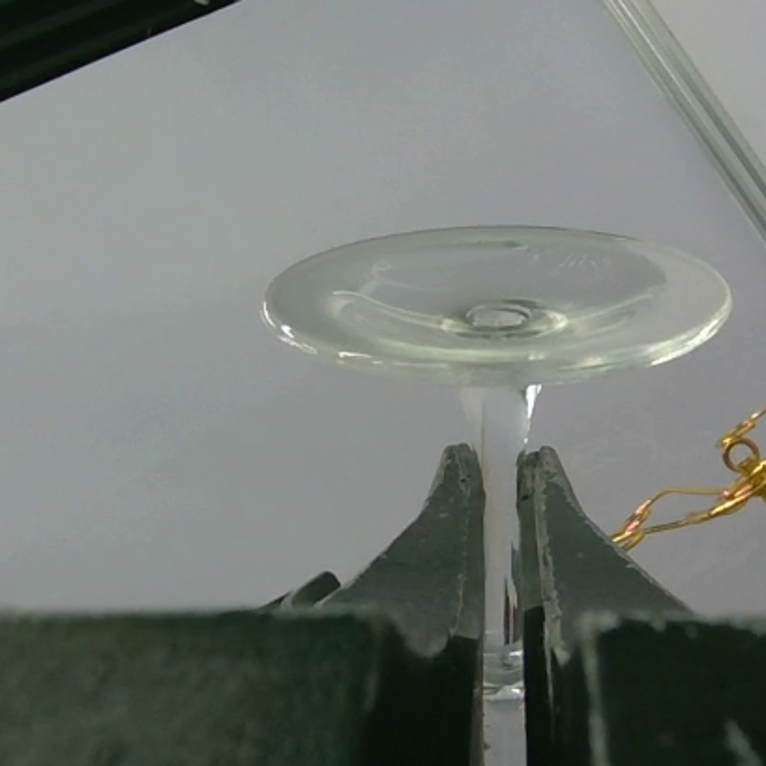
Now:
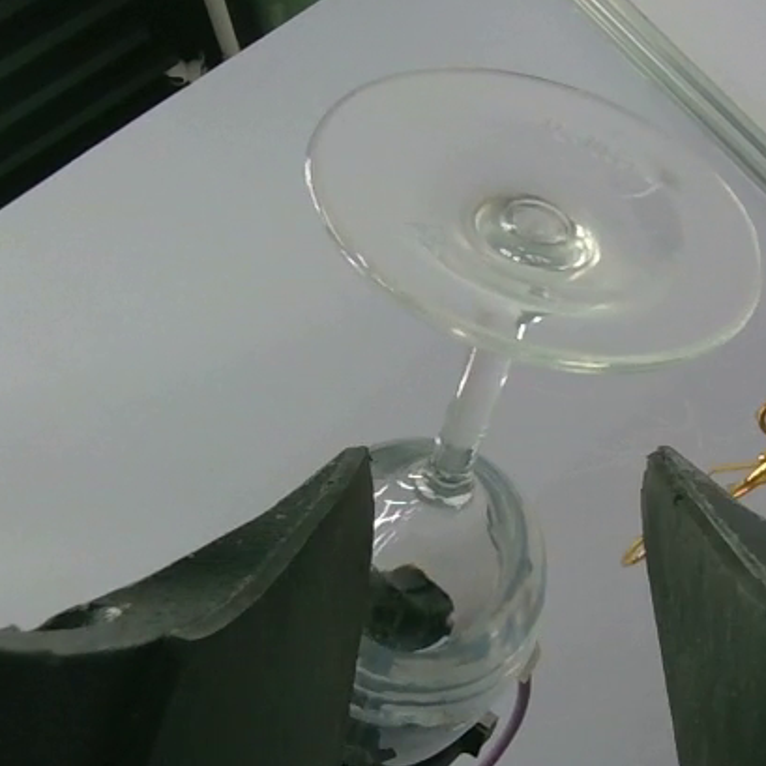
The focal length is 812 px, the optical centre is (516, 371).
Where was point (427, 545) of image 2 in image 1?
hidden
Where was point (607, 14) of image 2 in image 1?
[636, 24]
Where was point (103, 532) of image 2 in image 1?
[53, 454]
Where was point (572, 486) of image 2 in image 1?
hidden
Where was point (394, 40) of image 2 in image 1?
[422, 9]
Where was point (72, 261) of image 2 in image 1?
[60, 174]
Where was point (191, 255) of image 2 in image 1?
[184, 190]
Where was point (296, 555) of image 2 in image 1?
on the gripper
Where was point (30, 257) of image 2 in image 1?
[17, 162]
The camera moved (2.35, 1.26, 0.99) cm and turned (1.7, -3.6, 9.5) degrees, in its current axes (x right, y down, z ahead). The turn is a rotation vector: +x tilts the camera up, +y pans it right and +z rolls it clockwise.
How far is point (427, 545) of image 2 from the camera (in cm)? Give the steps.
Match in image 1: hidden, so can't triangulate
Depth by eye ≈ 19.8 cm
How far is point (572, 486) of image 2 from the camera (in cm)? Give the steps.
Match in image 1: hidden, so can't triangulate
Depth by eye ≈ 73.6 cm
